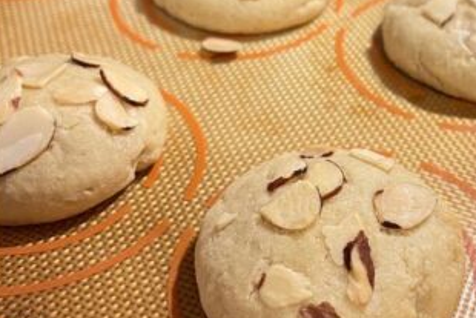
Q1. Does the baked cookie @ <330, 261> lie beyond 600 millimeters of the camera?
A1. No.

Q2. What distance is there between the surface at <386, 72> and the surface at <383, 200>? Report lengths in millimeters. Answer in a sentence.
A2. The estimated distance from the surface at <383, 200> to the surface at <386, 72> is 75 millimeters.

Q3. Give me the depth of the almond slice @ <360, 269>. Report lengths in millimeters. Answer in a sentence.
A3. From the lens, the almond slice @ <360, 269> is about 248 millimeters away.

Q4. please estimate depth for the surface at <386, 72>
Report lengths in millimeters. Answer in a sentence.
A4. The estimated depth of the surface at <386, 72> from the camera is 332 millimeters.

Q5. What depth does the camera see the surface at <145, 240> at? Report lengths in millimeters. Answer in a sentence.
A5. The distance from the camera to the surface at <145, 240> comes out to 274 millimeters.

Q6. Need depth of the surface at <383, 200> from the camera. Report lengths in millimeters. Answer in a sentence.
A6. The estimated depth of the surface at <383, 200> from the camera is 260 millimeters.

